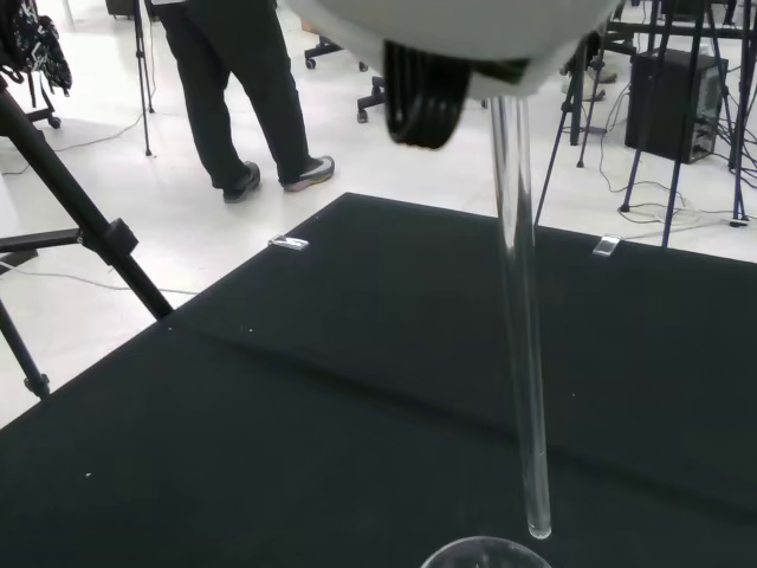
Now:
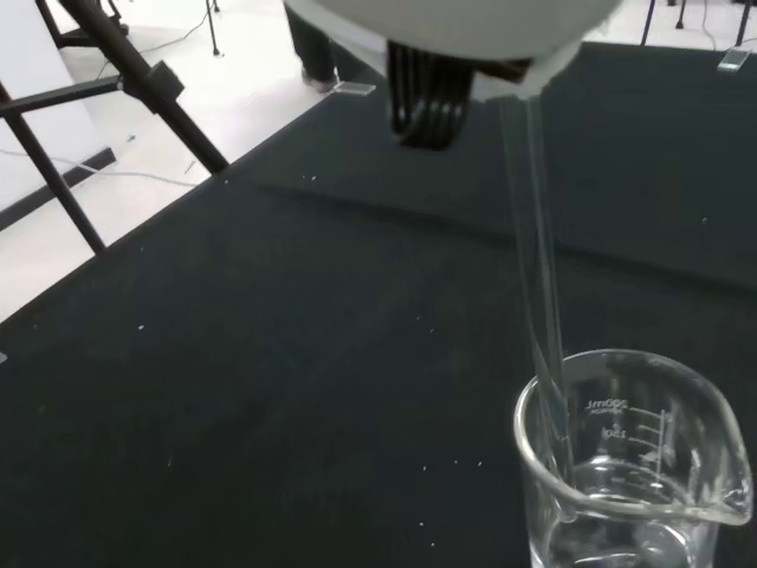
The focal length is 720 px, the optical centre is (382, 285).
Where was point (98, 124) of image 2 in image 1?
[23, 219]
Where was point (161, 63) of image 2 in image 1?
[119, 220]
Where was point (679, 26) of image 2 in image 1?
[580, 165]
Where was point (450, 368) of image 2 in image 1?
[363, 524]
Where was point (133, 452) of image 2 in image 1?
out of view
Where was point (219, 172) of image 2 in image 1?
[163, 318]
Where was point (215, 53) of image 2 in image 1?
[148, 154]
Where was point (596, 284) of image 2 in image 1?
[486, 450]
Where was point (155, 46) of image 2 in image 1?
[86, 142]
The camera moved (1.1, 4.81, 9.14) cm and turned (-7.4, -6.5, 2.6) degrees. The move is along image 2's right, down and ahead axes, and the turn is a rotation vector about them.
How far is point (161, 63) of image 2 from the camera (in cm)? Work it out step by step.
Same point in image 1: (119, 220)
Lens distortion: small
Corrected for the turn = (119, 220) rotated by (7.4, 6.5, -2.6) degrees = (200, 139)
Parallax in y = 139 - 63 = 76 px
Pixels from centre = 139 - 285 = -146 px
Depth = (focal length * move down - pixels from centre * move ahead) / parallax = (720 * 4.81 - (-146) * 9.14) / 76 = (3463.2 - (-1334.44)) / 76 = 4797.64 / 76 = 63.1 cm
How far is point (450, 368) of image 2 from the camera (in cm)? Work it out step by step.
Same point in image 1: (363, 524)
Lens distortion: small
Corrected for the turn = (363, 524) rotated by (7.4, 6.5, -2.6) degrees = (453, 424)
Parallax in y = 424 - 368 = 56 px
Pixels from centre = 424 - 285 = 139 px
Depth = (focal length * move down - pixels from centre * move ahead) / parallax = (720 * 4.81 - 139 * 9.14) / 56 = (3463.2 - 1270.46) / 56 = 2192.74 / 56 = 39.2 cm
